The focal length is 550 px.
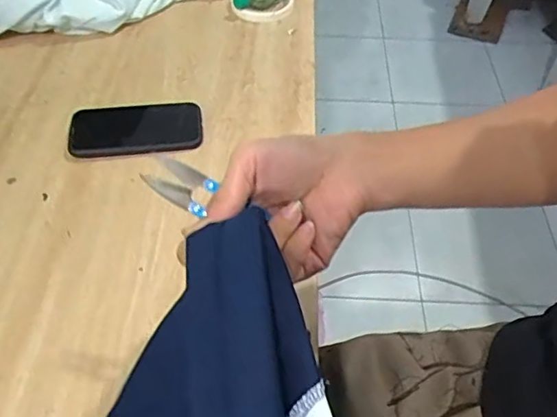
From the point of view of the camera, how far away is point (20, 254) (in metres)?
0.549

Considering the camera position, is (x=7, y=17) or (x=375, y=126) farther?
(x=375, y=126)

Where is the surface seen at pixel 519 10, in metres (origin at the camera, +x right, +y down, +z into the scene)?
(1.045, -0.857, 2.369)

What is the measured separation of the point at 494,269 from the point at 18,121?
121.8cm

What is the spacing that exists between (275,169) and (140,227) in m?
0.245

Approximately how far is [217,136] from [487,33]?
6.538 ft

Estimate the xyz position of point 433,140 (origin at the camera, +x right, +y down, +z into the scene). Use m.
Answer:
(0.117, -0.051, 0.412)

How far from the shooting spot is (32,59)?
2.459 ft

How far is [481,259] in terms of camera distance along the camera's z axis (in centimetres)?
145.7

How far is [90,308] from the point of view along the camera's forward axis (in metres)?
0.508

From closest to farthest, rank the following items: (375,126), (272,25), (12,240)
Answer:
1. (12,240)
2. (272,25)
3. (375,126)

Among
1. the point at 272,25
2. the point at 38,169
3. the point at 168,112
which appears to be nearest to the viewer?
the point at 38,169

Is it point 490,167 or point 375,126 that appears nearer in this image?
point 490,167

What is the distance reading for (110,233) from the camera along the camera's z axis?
1.836 ft

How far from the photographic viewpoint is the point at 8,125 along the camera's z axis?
2.170 feet

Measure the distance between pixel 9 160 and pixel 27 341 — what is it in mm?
240

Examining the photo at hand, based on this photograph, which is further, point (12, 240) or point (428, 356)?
point (12, 240)

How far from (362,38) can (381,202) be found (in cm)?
201.3

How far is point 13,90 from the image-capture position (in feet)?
2.375

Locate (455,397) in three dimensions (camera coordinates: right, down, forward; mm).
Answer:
(144, 155, 447)

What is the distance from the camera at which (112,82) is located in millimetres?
732

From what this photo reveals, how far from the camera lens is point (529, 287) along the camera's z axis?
1.431 meters

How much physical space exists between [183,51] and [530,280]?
1111 millimetres
